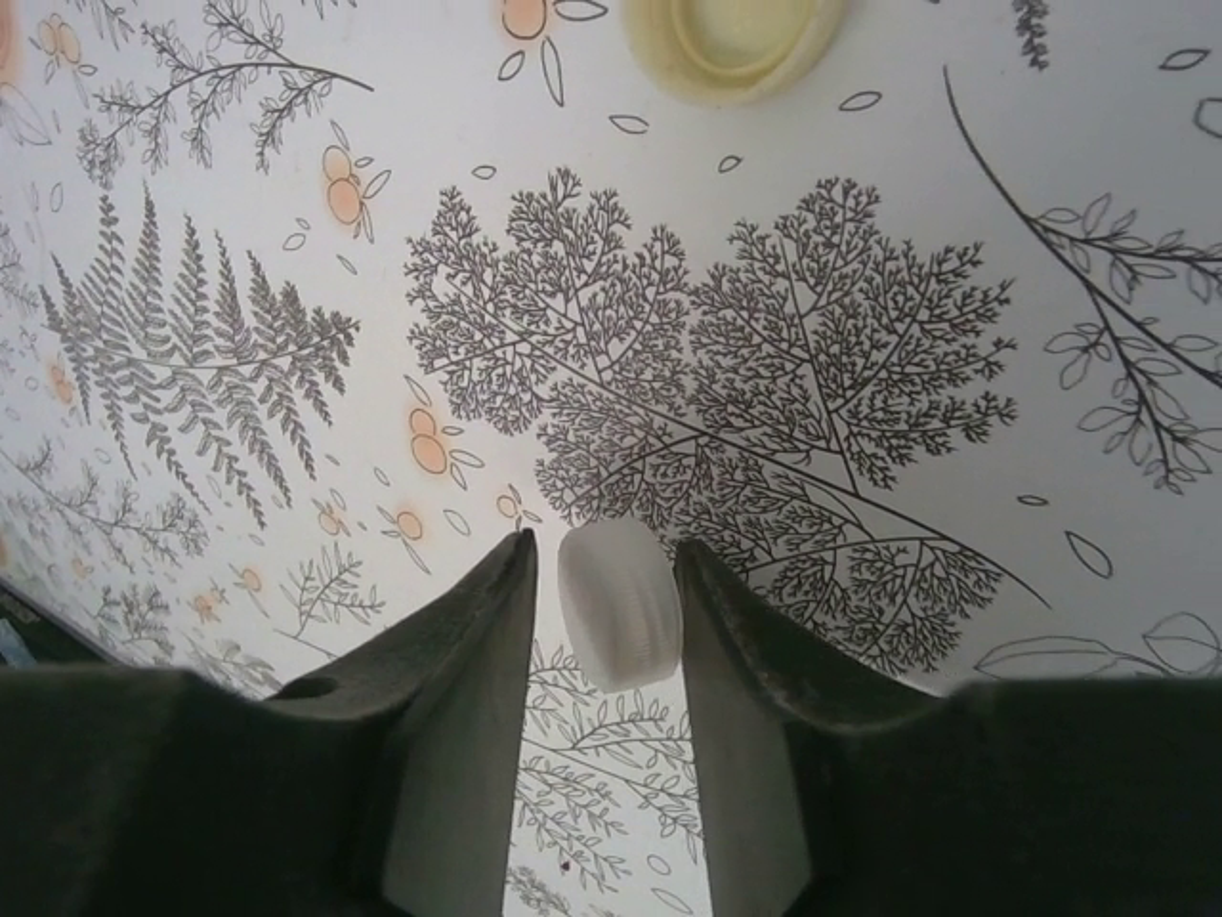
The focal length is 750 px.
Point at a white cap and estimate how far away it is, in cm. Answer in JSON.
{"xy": [621, 608], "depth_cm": 14.0}
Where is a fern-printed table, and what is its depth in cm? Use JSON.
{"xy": [821, 344], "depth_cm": 12.2}
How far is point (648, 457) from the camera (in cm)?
14.8
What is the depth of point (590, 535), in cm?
14.6
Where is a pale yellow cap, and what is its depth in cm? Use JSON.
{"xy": [741, 35], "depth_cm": 11.2}
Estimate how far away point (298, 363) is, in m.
0.195
